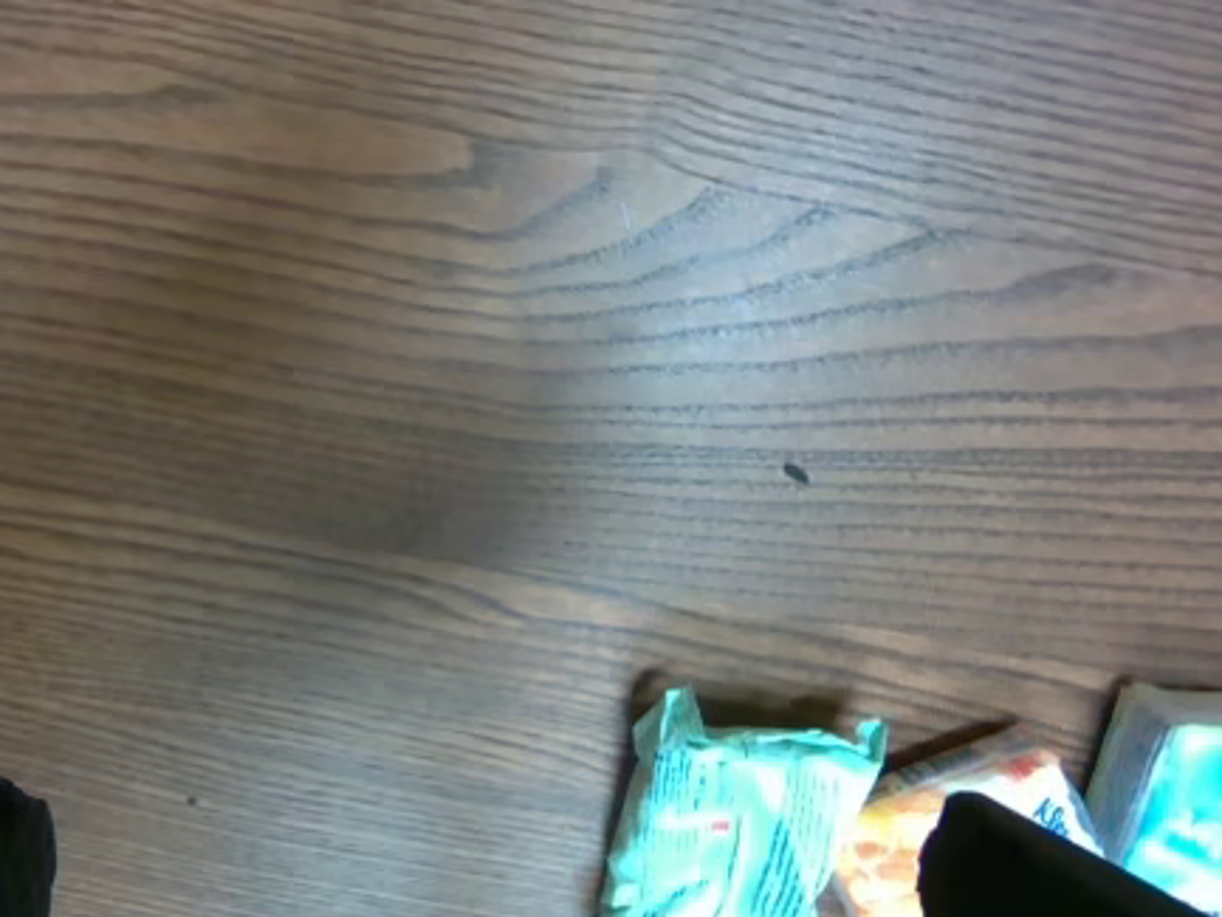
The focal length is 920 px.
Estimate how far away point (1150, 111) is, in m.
0.249
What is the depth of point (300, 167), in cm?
25.5
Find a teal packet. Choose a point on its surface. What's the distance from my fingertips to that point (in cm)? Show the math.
Where the fingertips would meet: pixel (468, 835), depth ≈ 9.5 cm
Teal packet: pixel (746, 794), depth ≈ 26.8 cm
Forward = object depth - fingertip depth = 26.8 - 9.5 = 17.3 cm
Right of the fingertips ≈ 8.0 cm
Down from the fingertips ≈ 4.9 cm
Straight-line distance = sqrt(forward^2 + right^2 + down^2) = sqrt(17.3^2 + 8.0^2 + 4.9^2) = 19.7 cm
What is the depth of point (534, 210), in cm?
25.7
